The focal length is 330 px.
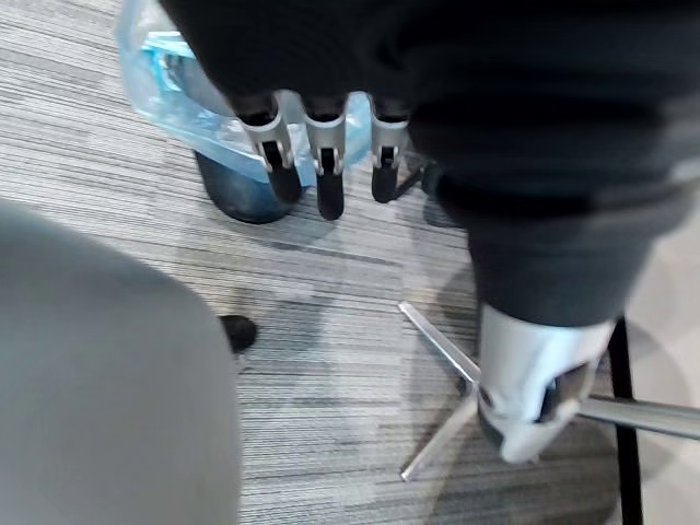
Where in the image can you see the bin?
(185, 82)

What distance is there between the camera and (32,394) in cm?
9.9

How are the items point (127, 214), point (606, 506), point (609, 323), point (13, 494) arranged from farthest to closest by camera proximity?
point (606, 506) → point (127, 214) → point (13, 494) → point (609, 323)

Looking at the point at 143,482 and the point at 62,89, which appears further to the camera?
the point at 62,89

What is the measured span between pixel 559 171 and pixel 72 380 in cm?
15.0

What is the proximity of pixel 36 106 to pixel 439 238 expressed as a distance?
0.71 meters

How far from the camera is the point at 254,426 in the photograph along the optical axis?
1.675 ft

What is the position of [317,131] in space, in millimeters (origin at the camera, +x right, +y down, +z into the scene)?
(-16, -53, 125)

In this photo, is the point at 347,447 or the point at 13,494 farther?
the point at 347,447

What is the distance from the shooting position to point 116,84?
525 mm

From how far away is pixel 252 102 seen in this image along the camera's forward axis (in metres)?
0.10

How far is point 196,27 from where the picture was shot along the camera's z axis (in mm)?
63

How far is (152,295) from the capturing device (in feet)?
0.52

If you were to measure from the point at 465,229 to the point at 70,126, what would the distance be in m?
0.66

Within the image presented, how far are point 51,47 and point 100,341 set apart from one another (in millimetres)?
651

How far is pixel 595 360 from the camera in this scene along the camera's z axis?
0.07 meters

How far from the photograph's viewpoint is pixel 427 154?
0.06 m

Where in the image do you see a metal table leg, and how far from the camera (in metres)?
[438,339], 0.619 metres

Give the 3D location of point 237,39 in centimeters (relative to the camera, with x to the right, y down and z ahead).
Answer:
(-2.4, -4.5, 6.4)
